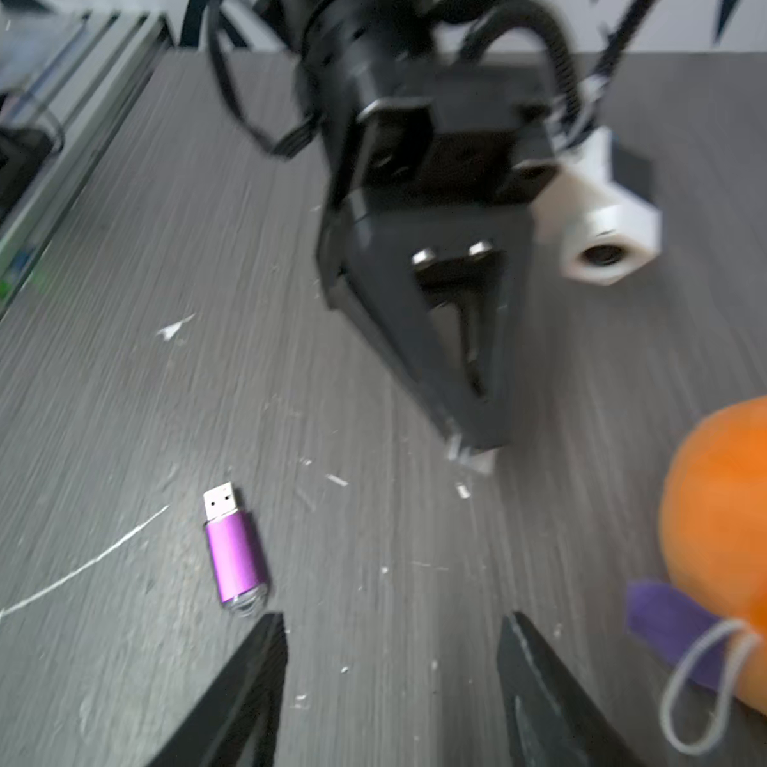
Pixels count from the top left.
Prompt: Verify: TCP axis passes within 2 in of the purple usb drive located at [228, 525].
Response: no

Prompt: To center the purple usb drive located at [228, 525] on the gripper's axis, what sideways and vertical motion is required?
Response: left: 2.9 in; down: 1.6 in

